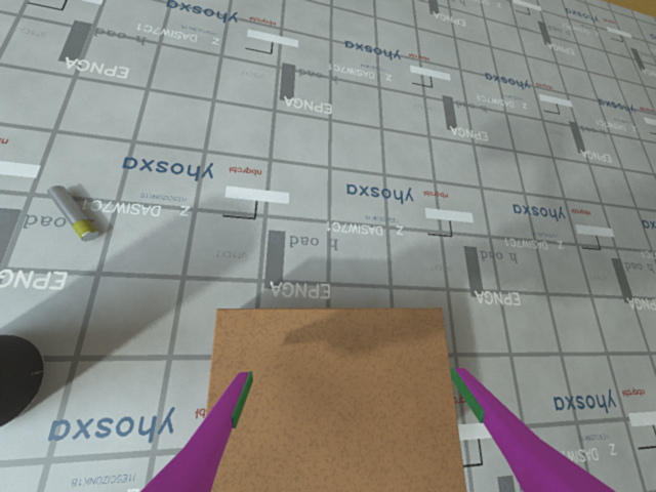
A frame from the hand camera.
- From where the camera sits, does the battery at <73, 213> lie nearer than the box at <337, 401>? Reply YES or NO.
- NO
- distance the box at <337, 401> and the surface at <53, 37>
- 369 mm
- the camera and the surface at <185, 240> less than 500 mm apart? Reply YES or NO.
- YES
- Could you figure out which of the surface at <527, 370> and the surface at <252, 356> is farther away?
- the surface at <527, 370>
- depth of the surface at <645, 399>
- 254 mm
